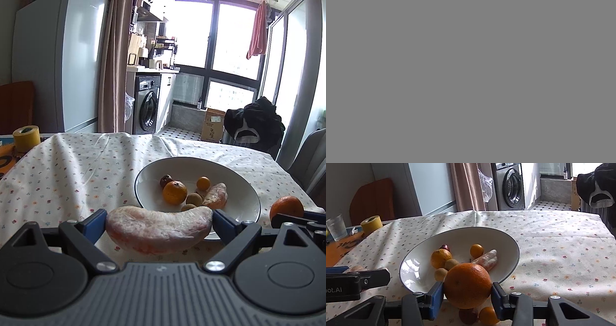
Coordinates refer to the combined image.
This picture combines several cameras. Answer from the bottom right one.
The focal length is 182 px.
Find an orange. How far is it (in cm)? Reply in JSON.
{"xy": [467, 285], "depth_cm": 12.9}
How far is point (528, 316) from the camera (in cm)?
7.1
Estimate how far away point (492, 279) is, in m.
0.278
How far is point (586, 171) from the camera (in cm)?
210.0
